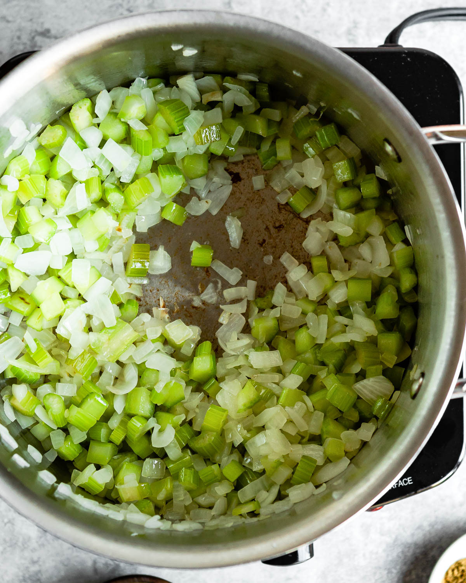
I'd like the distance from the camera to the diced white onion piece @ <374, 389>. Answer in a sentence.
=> From the lens, the diced white onion piece @ <374, 389> is about 38.7 cm away.
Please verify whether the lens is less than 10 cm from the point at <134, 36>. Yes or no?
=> No
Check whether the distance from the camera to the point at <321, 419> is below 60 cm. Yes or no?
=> Yes
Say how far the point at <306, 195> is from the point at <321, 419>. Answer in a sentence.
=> The segment joining the point at <306, 195> and the point at <321, 419> has a length of 12.5 cm.
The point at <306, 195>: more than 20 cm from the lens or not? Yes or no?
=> Yes
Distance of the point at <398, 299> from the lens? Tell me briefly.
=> The depth of the point at <398, 299> is 39.7 cm.
